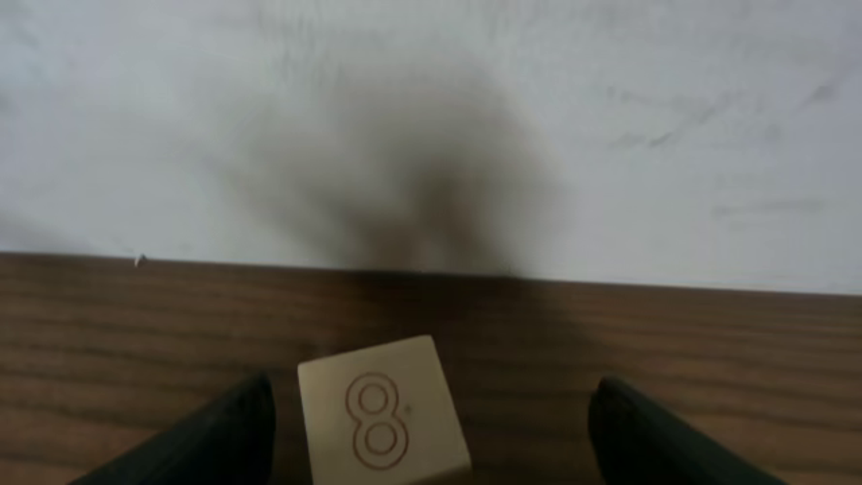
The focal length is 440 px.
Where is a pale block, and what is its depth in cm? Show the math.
Location: (379, 408)
Edge pixels: (307, 430), (453, 404)
Apparent size = sqrt((453 - 307)^2 + (430 - 404)^2) = 148 px
Actual size: about 3.0 cm
Depth = focal length * actual size / apparent size = 440 * 3.0 / 148 = 8.9 cm
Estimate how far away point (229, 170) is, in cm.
11.1
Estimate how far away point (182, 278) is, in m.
0.137
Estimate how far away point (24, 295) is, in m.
0.128
